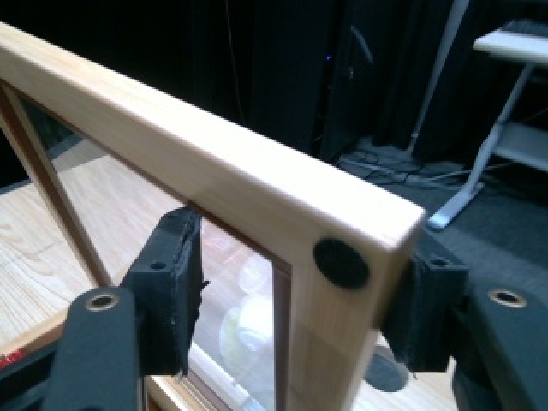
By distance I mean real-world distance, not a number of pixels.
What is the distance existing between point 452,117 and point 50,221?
187.6cm

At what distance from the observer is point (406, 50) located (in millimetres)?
1836

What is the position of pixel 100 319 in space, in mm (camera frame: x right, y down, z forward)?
(-29, 19, 59)

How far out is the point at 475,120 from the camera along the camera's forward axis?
1.882m

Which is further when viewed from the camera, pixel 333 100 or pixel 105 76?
pixel 333 100

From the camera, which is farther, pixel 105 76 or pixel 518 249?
pixel 518 249

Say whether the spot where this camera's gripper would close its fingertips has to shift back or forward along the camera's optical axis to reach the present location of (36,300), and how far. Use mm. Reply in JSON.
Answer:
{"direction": "forward", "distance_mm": 273}

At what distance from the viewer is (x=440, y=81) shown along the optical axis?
1806mm

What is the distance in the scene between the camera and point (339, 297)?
75 millimetres

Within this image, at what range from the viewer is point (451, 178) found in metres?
1.921

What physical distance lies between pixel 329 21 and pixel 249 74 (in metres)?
0.367

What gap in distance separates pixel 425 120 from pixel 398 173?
31.4 cm

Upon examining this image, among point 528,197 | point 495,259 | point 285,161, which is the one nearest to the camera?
point 285,161

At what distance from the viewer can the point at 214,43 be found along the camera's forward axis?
1.395 meters

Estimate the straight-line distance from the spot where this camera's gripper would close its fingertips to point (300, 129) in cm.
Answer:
156.9

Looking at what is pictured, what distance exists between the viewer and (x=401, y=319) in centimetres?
7.7

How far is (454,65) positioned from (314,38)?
74.6cm

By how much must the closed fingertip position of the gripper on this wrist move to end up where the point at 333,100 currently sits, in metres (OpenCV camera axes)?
(0.244, -0.450, 1.475)

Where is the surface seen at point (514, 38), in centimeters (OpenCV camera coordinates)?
(74.1, -51.7, 119.9)

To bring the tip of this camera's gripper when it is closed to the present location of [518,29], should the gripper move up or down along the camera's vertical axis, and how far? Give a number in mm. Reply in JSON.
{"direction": "up", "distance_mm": 582}

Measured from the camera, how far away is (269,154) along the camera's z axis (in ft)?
0.252

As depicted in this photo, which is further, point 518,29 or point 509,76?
point 509,76

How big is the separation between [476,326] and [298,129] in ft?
5.306

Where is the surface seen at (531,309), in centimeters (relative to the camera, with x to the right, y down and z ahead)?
(4.3, 1.7, 6.5)

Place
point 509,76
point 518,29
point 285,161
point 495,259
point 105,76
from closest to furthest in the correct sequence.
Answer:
point 285,161 < point 105,76 < point 518,29 < point 495,259 < point 509,76

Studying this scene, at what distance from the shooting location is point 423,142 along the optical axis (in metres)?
2.005

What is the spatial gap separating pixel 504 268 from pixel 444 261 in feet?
5.316
